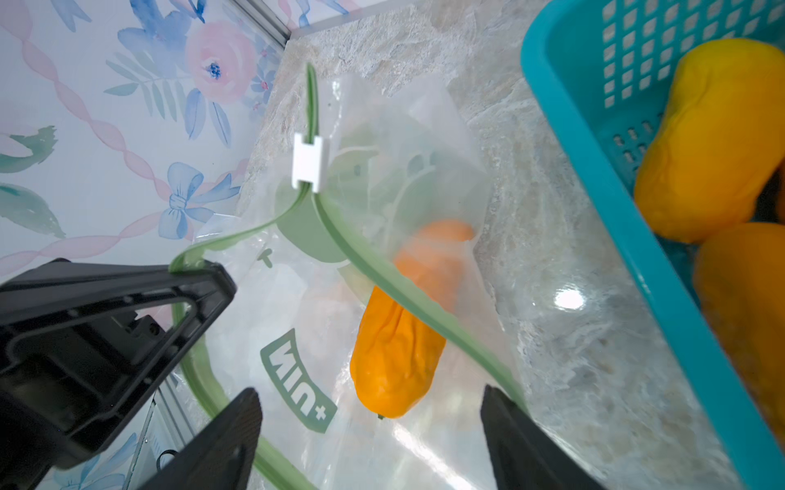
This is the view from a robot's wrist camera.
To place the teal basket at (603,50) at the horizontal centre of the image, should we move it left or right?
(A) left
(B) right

A

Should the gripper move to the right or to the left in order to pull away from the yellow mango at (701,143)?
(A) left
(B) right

A

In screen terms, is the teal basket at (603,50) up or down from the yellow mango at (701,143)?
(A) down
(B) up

B

